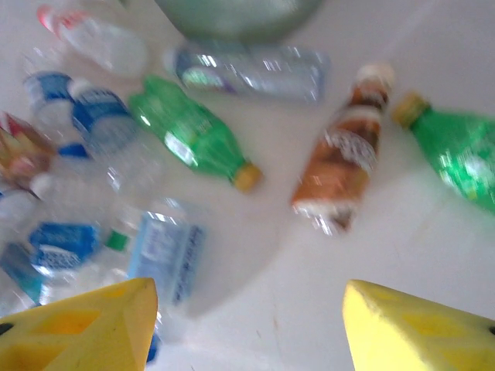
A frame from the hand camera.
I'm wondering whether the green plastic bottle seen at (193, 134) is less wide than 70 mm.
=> Yep.
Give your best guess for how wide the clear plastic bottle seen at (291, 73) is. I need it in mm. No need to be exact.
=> Approx. 49 mm.
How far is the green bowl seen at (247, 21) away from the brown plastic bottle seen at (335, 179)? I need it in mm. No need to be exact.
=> Approx. 185 mm.
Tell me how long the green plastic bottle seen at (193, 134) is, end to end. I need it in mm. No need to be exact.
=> Approx. 153 mm.
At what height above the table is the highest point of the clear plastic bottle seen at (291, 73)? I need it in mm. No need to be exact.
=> Approx. 48 mm.
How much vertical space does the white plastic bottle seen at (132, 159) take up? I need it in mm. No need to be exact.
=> Approx. 63 mm.
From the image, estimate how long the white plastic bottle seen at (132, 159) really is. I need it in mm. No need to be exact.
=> Approx. 165 mm.
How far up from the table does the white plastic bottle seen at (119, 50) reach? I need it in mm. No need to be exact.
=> Approx. 56 mm.
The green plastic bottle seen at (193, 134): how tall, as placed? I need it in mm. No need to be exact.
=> Approx. 58 mm.
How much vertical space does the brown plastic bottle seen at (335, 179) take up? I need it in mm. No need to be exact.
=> Approx. 63 mm.
